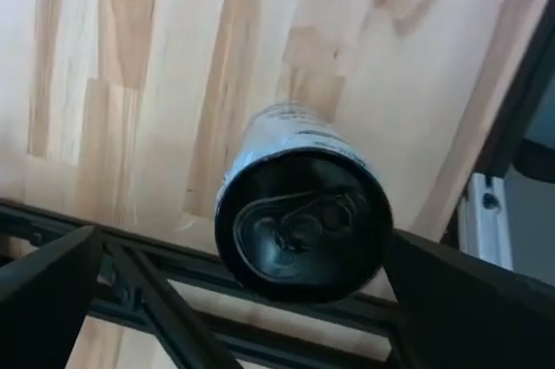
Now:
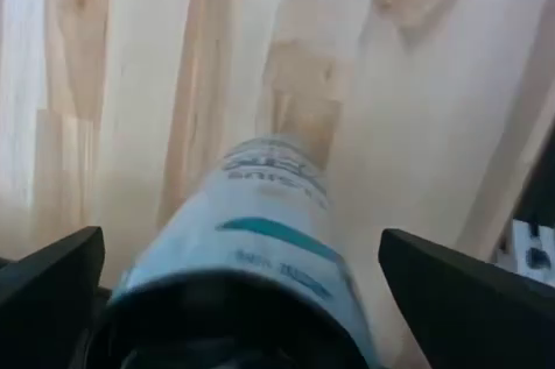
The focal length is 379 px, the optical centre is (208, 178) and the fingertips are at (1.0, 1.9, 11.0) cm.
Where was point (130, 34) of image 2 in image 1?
[173, 16]
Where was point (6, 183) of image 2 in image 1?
[55, 143]
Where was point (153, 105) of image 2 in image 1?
[190, 75]
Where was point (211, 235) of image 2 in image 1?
[294, 136]
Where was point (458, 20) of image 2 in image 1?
[437, 15]
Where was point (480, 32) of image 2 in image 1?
[454, 25]
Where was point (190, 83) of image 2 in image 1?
[223, 57]
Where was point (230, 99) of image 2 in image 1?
[255, 72]
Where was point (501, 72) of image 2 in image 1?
[468, 57]
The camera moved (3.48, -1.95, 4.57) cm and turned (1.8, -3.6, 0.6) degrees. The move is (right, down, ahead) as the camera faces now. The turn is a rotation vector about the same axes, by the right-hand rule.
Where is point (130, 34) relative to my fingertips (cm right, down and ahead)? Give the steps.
Match in image 1: (173, 16)
Lens distortion: small
Corrected for the turn = (173, 16) rotated by (-1.8, 3.6, -0.6) degrees = (196, 31)
Shift in x = 196 − 130 = 66 px
Pixels from centre = 196 − 208 = -12 px
Depth = (focal length × move right − pixels from centre × move ahead) ÷ shift = (379 × 3.48 − (-12) × 4.57) ÷ 66 = (1318.92 − (-54.84)) ÷ 66 = 1373.76 ÷ 66 = 20.8 cm
Right of the camera = (x − centre x) × depth ÷ focal length = (130 − 208) × 20.8 ÷ 379 = -4.3 cm
Down from the camera = (y − centre y) × depth ÷ focal length = (34 − 178) × 20.8 ÷ 379 = -7.9 cm
From the fingertips = (right, down, depth) − fingertips = (-4.3, -7.9, 20.8) − (1.0, 1.9, 11.0) = (-5.3, -9.8, 9.8) cm
Between the fingers? no
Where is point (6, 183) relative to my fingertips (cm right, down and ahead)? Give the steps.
Match in image 1: (55, 143)
Lens distortion: small
Corrected for the turn = (55, 143) rotated by (-1.8, 3.6, -0.6) degrees = (82, 157)
Shift in x = 82 − 6 = 76 px
Pixels from centre = 82 − 208 = -126 px
Depth = (focal length × move right − pixels from centre × move ahead) ÷ shift = (379 × 3.48 − (-126) × 4.57) ÷ 76 = (1318.92 − (-575.82)) ÷ 76 = 1894.74 ÷ 76 = 24.9 cm
Right of the camera = (x − centre x) × depth ÷ focal length = (6 − 208) × 24.9 ÷ 379 = -13.3 cm
Down from the camera = (y − centre y) × depth ÷ focal length = (183 − 178) × 24.9 ÷ 379 = 0.3 cm
From the fingertips = (right, down, depth) − fingertips = (-13.3, 0.3, 24.9) − (1.0, 1.9, 11.0) = (-14.3, -1.6, 13.9) cm
Between the fingers? no
